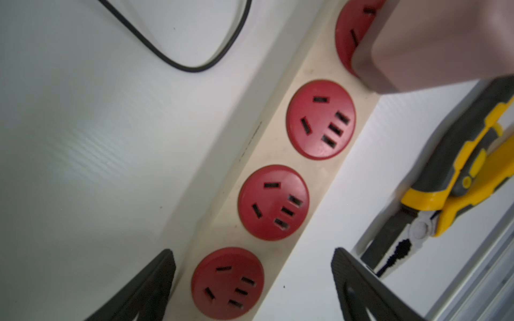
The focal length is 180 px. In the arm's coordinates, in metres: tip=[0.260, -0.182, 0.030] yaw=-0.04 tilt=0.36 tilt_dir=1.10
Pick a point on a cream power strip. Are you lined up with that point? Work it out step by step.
Cream power strip: pixel (238, 253)
Spot straight below the gripper: (254, 258)
Offset right in the image ≈ -0.009 m
Offset up in the image ≈ 0.009 m
Image right, in the arm's axes = (cos(yaw), sin(yaw)) = (cos(-0.04), sin(-0.04)) = (0.999, -0.040)
Image up, in the arm's axes = (-sin(yaw), cos(yaw)) = (0.040, 0.999)
Move = offset right · image right + offset up · image up = -0.009 · (0.999, -0.040) + 0.009 · (0.040, 0.999) = (-0.009, 0.009) m
Target = tip + move = (0.260, -0.182) + (-0.009, 0.009) = (0.251, -0.173) m
Distance to move = √((-0.009)² + 0.009²) = 0.013 m
Lined up (within 0.02 m)? 0.013 < 0.02, so yes
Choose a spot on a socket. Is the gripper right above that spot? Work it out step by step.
Socket: pixel (273, 195)
Spot straight below the gripper: (254, 258)
Offset right in the image ≈ 0.009 m
Offset up in the image ≈ 0.034 m
Image right, in the arm's axes = (cos(yaw), sin(yaw)) = (cos(-0.04), sin(-0.04)) = (0.999, -0.040)
Image up, in the arm's axes = (-sin(yaw), cos(yaw)) = (0.040, 0.999)
Move = offset right · image right + offset up · image up = 0.009 · (0.999, -0.040) + 0.034 · (0.040, 0.999) = (0.010, 0.034) m
Target = tip + move = (0.260, -0.182) + (0.010, 0.034) = (0.270, -0.148) m
Distance to move = √(0.010² + 0.034²) = 0.035 m
Lined up (within 0.02 m)? 0.035 ≥ 0.02, so no
